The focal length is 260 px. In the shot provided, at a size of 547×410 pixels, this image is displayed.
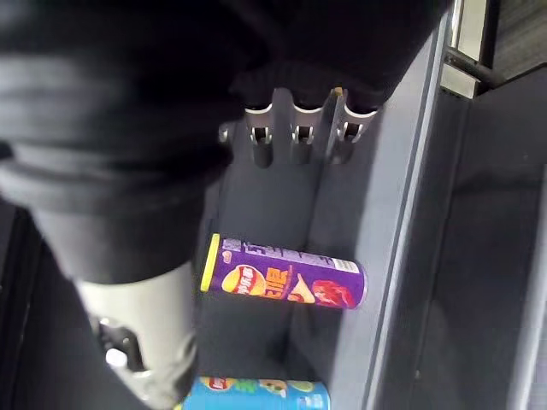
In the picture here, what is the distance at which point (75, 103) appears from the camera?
4.3cm

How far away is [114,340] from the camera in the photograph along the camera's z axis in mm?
67

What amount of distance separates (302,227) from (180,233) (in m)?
0.397

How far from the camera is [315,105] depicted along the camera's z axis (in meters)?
0.127

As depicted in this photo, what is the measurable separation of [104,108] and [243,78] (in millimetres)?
31

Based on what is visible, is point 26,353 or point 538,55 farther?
point 538,55

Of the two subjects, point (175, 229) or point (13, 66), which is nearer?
point (13, 66)

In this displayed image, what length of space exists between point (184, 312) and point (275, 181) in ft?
1.249

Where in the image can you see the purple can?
[282,282]

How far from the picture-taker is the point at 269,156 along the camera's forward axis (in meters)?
0.179

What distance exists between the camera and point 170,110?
4.8 cm

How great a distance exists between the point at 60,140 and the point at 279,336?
45.2cm

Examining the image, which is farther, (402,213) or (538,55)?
(538,55)

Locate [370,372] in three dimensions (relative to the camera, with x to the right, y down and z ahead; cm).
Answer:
(9.5, 14.6, 23.7)

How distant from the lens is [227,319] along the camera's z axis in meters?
0.419

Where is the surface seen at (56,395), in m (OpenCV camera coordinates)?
(-0.283, 0.245, 0.340)

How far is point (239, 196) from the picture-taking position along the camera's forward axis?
0.427 metres

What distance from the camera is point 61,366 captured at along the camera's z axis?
1.123ft
